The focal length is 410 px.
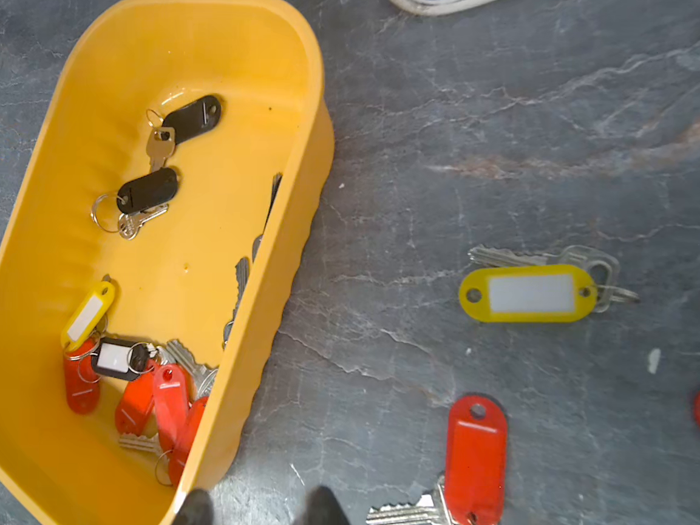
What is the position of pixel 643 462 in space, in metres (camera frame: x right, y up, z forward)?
(0.104, -0.069, 0.177)

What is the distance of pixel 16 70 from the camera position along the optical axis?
1.038ft

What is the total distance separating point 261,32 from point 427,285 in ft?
0.451

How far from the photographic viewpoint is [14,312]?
20.1 centimetres

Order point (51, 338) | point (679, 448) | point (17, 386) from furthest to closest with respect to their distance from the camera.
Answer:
point (51, 338)
point (17, 386)
point (679, 448)

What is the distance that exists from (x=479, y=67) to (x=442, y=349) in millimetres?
128

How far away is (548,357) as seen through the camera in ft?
0.621

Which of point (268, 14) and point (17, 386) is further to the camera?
point (17, 386)

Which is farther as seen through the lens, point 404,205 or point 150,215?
point 150,215

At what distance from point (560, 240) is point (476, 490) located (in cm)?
10.3

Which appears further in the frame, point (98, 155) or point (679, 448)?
point (98, 155)

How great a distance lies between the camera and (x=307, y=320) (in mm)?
214

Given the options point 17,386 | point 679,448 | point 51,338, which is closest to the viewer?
point 679,448

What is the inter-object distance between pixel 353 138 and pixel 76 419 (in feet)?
0.749

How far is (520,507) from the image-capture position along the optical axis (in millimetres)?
182

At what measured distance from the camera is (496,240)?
20.1cm

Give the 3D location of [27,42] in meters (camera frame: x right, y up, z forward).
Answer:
(-0.291, 0.188, 0.318)

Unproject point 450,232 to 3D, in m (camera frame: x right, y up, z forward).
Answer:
(0.044, 0.013, 0.206)

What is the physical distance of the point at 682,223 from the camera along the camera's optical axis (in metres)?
0.188

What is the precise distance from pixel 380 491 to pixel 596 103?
18.4 cm

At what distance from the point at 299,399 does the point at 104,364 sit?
0.127m

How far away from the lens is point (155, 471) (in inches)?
8.34

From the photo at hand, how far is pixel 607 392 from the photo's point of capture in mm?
183
